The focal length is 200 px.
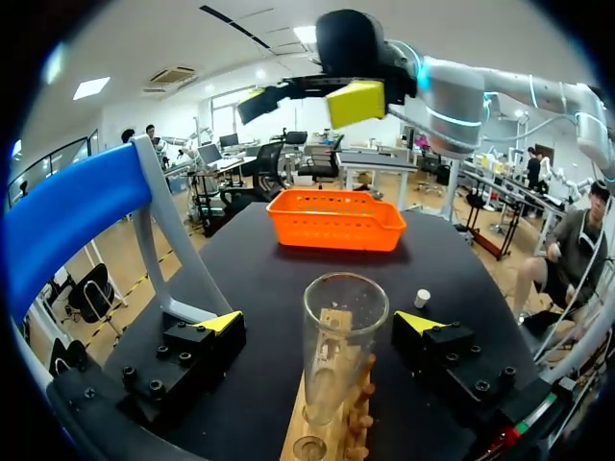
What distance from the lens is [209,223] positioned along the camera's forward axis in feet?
7.104

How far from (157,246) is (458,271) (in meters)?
2.671

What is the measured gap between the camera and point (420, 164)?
4.115 meters

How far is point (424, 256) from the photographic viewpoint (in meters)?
0.411

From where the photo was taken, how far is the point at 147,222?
18.6 centimetres

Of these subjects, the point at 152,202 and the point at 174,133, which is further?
the point at 174,133

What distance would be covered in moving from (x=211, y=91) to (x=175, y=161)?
112.62 inches

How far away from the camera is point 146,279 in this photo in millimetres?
1372

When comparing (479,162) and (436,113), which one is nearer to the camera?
(436,113)

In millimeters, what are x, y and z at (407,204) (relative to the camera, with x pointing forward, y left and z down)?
(2908, -1403, -557)

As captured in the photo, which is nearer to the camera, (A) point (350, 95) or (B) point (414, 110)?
(A) point (350, 95)

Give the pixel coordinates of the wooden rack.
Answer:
[327,426]

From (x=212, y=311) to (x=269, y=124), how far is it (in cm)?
548.6

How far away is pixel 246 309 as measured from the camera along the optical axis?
0.969 ft

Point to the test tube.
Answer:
[345, 331]

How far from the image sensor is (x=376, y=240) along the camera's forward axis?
0.413m

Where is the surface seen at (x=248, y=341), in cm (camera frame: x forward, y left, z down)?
(24.5, 9.5, 14.0)

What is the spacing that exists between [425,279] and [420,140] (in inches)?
196.83

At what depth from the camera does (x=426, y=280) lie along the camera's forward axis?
0.343m
